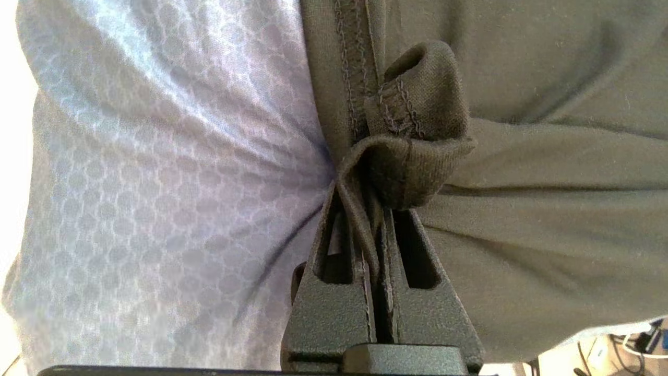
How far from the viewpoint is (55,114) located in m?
0.105

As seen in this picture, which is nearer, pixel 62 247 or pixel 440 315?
pixel 440 315

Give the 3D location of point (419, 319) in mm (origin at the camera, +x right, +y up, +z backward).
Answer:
(19, -28, -75)

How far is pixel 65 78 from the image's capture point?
0.103 metres

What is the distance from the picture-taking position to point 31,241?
113mm

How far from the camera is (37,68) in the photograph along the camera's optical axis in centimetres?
10.2

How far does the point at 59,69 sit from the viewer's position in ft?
0.337

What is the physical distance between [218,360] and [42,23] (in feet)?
0.384

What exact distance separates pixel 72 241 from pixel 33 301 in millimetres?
26

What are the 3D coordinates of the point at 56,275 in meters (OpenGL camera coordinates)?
(-0.092, -0.028, -0.113)

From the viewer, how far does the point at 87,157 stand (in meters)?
0.107

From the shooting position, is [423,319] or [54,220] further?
[54,220]

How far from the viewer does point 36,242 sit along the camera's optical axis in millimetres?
113

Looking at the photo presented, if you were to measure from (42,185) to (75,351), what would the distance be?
0.185 feet

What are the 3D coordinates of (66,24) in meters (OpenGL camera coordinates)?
(-0.077, 0.049, -0.098)

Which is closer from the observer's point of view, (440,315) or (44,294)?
(440,315)

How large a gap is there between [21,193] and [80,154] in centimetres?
2.9

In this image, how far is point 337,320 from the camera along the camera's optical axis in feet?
0.242

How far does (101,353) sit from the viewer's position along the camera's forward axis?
11.4 centimetres

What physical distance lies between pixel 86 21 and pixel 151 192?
5.2cm
